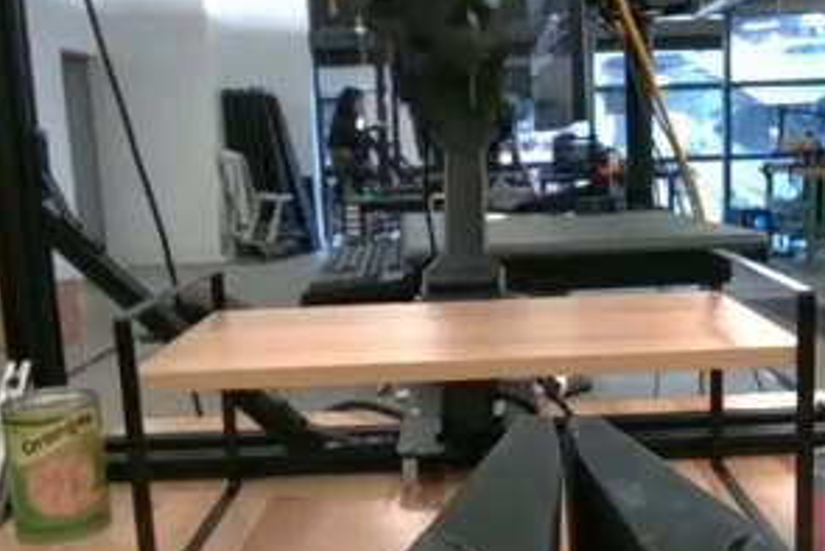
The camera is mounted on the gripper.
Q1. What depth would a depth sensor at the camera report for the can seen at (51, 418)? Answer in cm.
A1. The depth is 64.2cm.

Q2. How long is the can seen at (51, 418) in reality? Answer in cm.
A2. Best guess, 11.0cm.

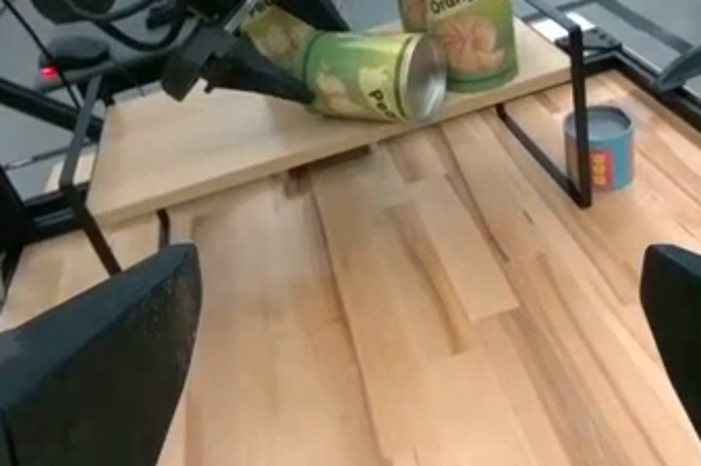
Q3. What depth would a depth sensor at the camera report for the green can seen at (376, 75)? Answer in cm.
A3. The depth is 48.7cm.

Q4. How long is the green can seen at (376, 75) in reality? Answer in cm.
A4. Best guess, 10.7cm.

